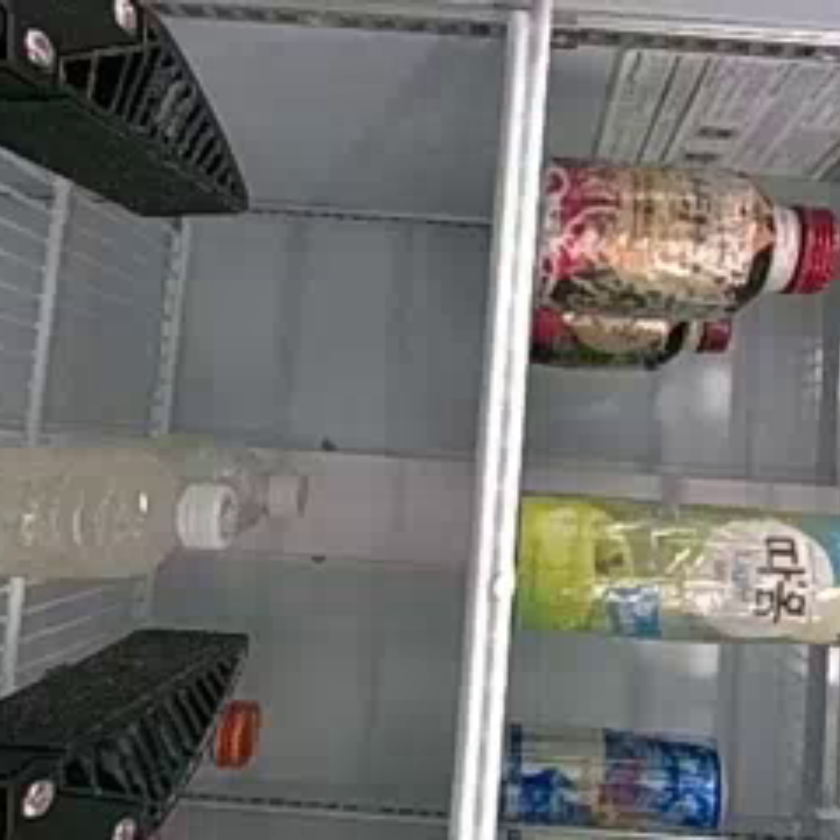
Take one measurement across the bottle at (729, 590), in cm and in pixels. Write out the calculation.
Actual size ≈ 5.2 cm
Edges: (726, 640), (735, 510)
Size in the image = √((735 − 726)² + (640 − 510)²) = 130 px
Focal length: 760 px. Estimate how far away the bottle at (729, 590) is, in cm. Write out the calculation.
Distance = focal length × actual size / size in the image = 760 × 5.2 / 130 = 30.4 cm
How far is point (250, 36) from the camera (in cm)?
34.7
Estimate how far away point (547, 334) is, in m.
0.462
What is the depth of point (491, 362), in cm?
26.9
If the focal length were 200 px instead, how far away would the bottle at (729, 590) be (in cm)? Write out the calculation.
Distance = focal length × actual size / size in the image = 200 × 5.2 / 130 = 8.0 cm
